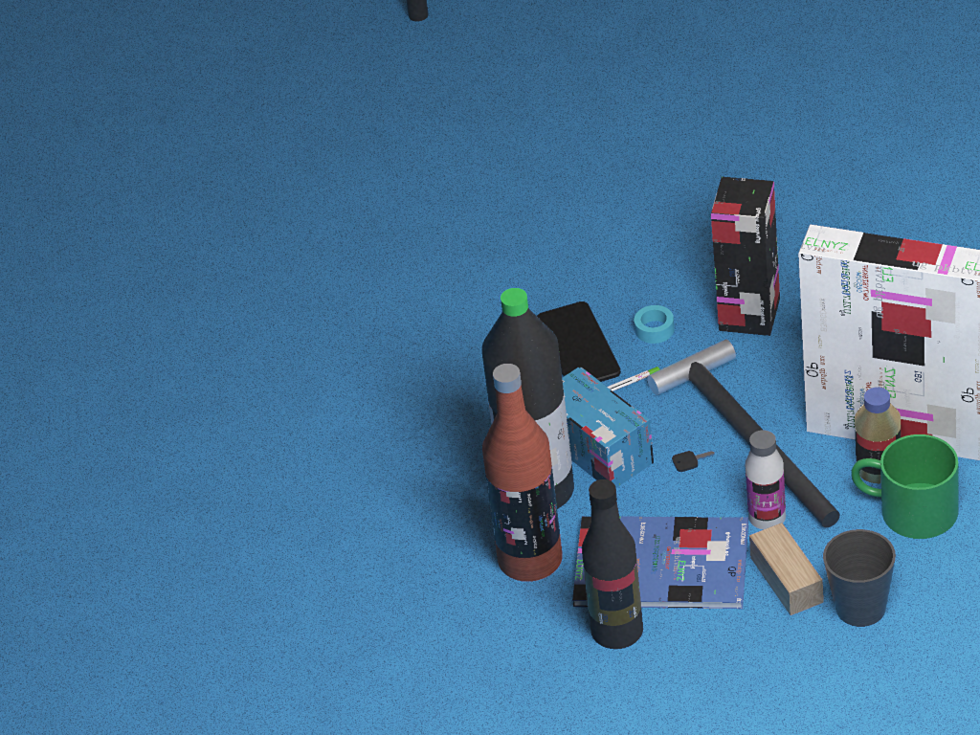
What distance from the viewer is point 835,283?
403.1cm

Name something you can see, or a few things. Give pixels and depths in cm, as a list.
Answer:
- book (682, 561): 407.1 cm

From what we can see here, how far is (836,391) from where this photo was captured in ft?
13.627

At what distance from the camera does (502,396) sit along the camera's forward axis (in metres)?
3.913

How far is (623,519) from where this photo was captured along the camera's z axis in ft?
13.544

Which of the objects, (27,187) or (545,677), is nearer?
(545,677)

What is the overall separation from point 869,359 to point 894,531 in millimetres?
202

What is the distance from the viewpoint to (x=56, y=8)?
16.247 feet

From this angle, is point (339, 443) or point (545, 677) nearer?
point (545, 677)

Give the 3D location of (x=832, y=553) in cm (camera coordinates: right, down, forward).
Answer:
(38.5, 21.0, 397.5)

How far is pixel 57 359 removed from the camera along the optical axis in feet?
14.546

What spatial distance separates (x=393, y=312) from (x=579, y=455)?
1.229 feet

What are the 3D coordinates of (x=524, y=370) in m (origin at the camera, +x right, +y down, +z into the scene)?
(0.040, 0.004, 4.000)

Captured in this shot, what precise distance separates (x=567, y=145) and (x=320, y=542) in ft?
2.456

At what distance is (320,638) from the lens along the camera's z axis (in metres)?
4.054

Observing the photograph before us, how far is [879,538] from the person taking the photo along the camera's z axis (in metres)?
3.968

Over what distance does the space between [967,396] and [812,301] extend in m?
0.213

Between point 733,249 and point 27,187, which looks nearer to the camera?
point 733,249
